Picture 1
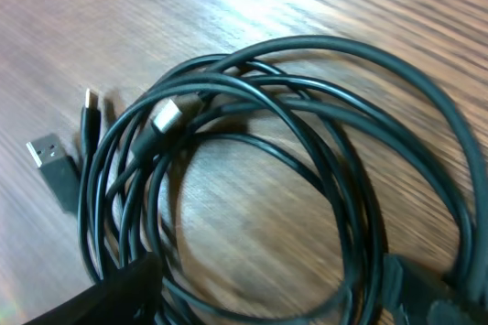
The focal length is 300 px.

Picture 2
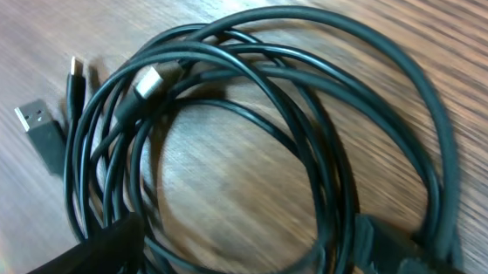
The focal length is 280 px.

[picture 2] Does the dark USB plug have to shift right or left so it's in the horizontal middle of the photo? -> Right
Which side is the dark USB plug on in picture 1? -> Left
